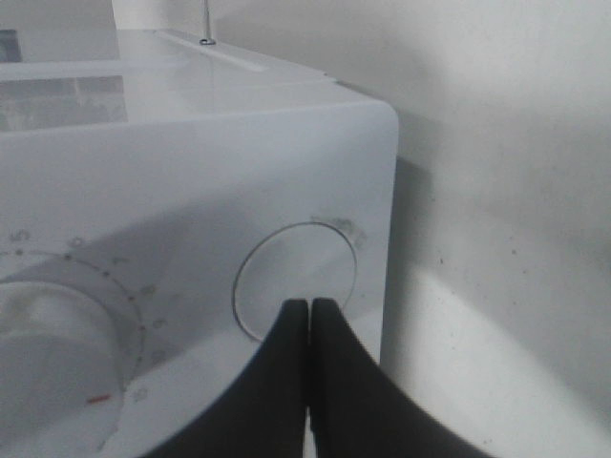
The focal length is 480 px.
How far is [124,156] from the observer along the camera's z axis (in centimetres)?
9.5

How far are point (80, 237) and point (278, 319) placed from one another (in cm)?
4.4

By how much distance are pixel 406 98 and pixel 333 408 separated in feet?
0.332

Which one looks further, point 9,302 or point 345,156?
point 345,156

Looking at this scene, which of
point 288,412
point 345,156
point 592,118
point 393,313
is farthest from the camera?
point 393,313

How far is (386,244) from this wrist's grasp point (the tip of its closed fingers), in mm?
34

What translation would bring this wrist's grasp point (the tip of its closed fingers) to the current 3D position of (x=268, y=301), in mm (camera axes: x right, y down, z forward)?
(-10, -8, 2)

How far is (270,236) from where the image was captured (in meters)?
0.116

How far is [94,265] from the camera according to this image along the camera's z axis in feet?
0.327

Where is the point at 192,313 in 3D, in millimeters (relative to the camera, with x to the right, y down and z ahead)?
(-27, 24, 114)

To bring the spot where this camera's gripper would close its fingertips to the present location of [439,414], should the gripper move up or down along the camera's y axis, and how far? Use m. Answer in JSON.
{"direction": "down", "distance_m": 0.034}

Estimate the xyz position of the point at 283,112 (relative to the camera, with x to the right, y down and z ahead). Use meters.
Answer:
(-0.005, -0.022, 0.108)

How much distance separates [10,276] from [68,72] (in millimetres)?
81

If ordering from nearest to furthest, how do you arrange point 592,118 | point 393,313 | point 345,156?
1. point 592,118
2. point 345,156
3. point 393,313

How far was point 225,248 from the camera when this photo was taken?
0.112m

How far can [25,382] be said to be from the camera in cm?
8.5

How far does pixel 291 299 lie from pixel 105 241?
4.9 centimetres

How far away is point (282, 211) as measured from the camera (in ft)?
0.379

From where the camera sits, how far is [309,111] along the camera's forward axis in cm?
11.1

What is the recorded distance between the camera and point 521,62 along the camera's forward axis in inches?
4.22

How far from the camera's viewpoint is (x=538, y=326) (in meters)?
0.113

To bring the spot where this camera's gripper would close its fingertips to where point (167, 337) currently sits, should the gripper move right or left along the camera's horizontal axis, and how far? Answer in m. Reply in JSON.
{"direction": "left", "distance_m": 0.033}

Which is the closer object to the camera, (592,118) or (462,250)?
(592,118)

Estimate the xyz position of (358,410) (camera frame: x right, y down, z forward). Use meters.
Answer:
(0.008, 0.030, 0.072)

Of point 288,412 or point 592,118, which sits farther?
point 592,118

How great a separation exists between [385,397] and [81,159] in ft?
0.229
